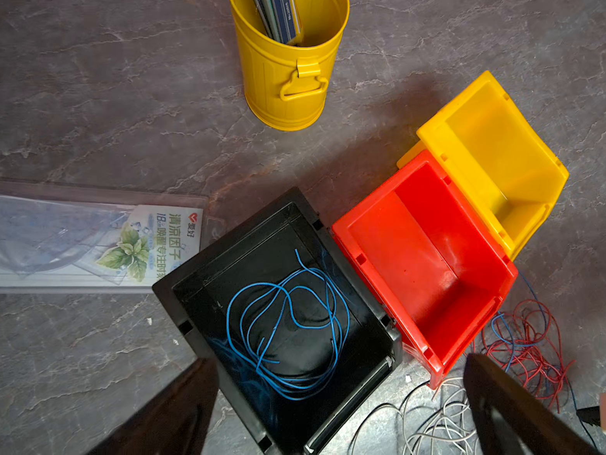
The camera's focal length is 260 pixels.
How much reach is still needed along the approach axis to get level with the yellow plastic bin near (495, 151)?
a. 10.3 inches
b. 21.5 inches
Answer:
a. 10.3 inches
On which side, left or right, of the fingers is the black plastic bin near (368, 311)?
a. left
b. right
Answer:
b. right
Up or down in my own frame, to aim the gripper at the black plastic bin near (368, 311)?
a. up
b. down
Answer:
b. down
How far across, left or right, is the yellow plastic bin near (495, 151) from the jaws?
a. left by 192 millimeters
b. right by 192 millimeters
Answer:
b. right by 192 millimeters
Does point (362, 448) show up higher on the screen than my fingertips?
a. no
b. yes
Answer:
a. no
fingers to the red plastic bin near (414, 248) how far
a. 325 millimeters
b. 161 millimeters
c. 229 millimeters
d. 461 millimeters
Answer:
c. 229 millimeters
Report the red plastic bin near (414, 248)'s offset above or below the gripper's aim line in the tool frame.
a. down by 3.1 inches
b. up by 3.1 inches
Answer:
a. down by 3.1 inches
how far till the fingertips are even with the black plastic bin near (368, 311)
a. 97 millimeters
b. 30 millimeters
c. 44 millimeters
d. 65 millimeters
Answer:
a. 97 millimeters
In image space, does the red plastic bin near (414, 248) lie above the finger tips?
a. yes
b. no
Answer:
a. yes
